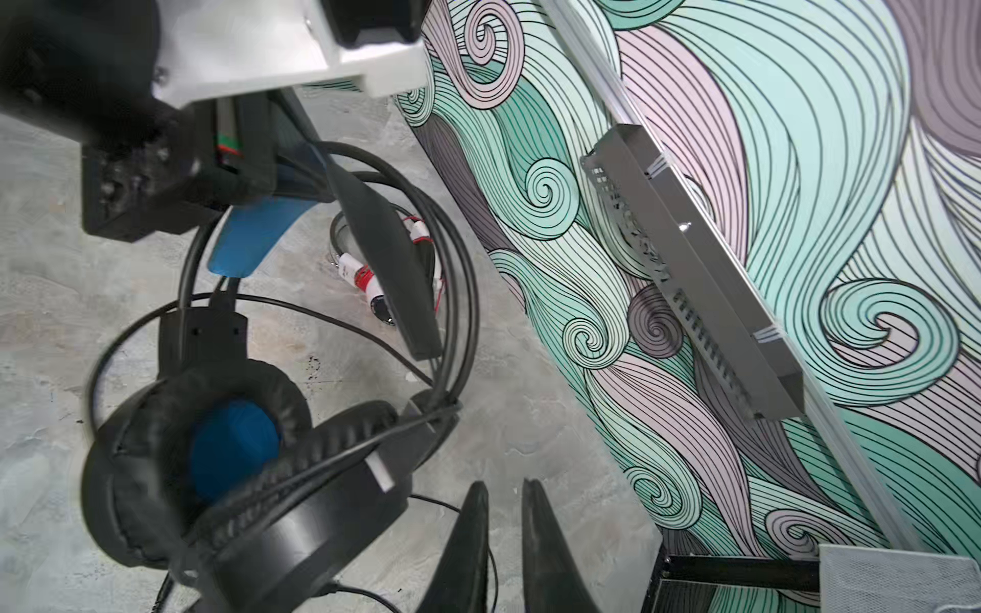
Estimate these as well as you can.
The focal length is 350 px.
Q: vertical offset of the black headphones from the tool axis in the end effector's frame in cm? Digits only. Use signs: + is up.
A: -5.5
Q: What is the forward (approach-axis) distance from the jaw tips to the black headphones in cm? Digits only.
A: 2.0
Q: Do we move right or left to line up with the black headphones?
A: left
